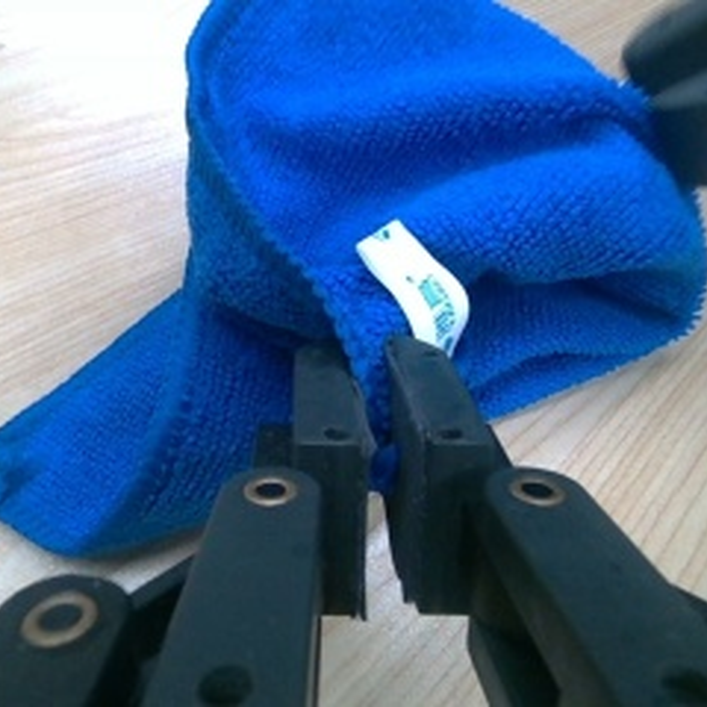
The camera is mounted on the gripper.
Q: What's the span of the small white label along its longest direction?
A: Around 0.9 inches
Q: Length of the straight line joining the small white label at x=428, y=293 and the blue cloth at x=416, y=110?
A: Around 1.5 inches
